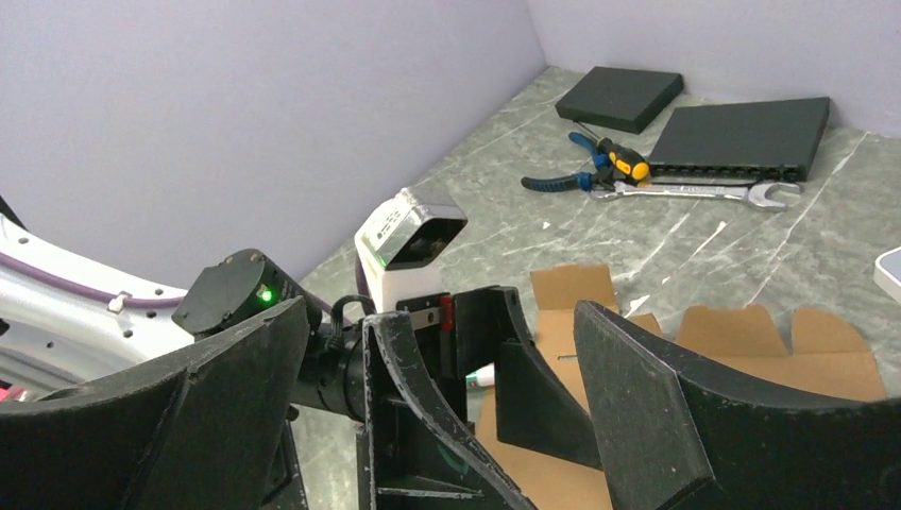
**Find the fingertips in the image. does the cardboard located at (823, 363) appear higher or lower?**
lower

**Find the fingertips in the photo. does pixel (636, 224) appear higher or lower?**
higher

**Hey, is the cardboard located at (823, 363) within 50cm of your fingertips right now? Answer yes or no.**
yes

